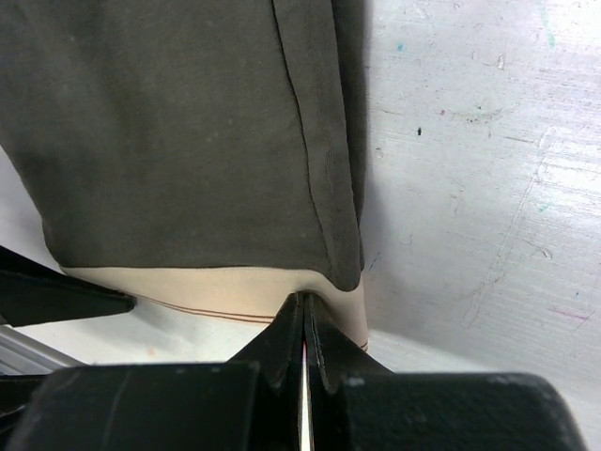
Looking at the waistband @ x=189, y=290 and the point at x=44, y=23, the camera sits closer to the point at x=44, y=23.
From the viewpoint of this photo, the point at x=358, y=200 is 127 mm away.
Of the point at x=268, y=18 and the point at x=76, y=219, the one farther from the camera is the point at x=76, y=219.
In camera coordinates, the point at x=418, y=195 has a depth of 118 mm.
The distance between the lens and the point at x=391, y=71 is 104 mm.
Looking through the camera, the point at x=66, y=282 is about 177 mm away.
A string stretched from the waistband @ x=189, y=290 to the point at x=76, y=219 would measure 67 mm.
